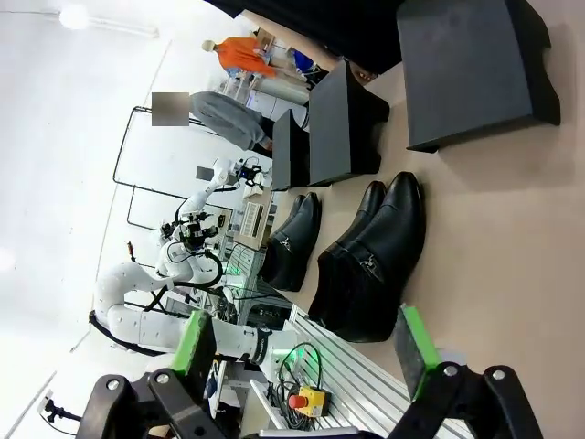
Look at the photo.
**Question:** how much further back is the spot at (356, 240) compared to the spot at (554, 155)
I need it in centimetres. Leave out the unit.
**Answer:** 21.9

**Question:** how much further back is the spot at (248, 255) compared to the spot at (471, 239)
I need it in centimetres. Leave out the unit.
**Answer:** 191.7

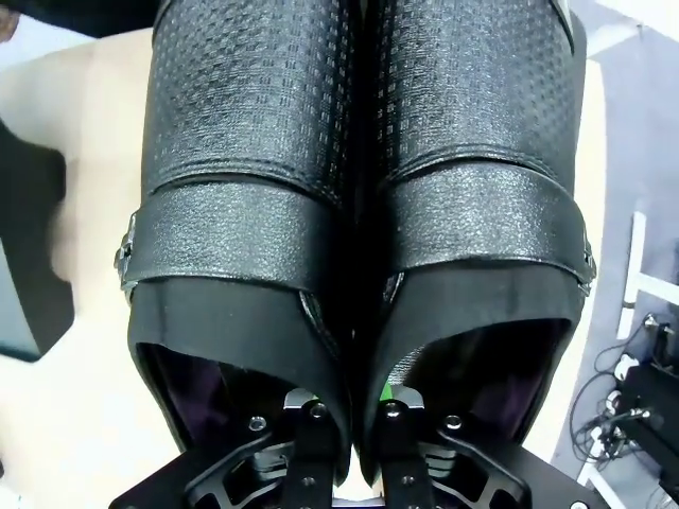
**Question:** how much further back is the spot at (668, 246) compared to the spot at (219, 175)
I need it in centimetres. Leave out the unit.
**Answer:** 96.8

**Question:** how much further back is the spot at (70, 417) compared to the spot at (407, 126)
I need it in centimetres. Leave out the unit.
**Answer:** 23.3

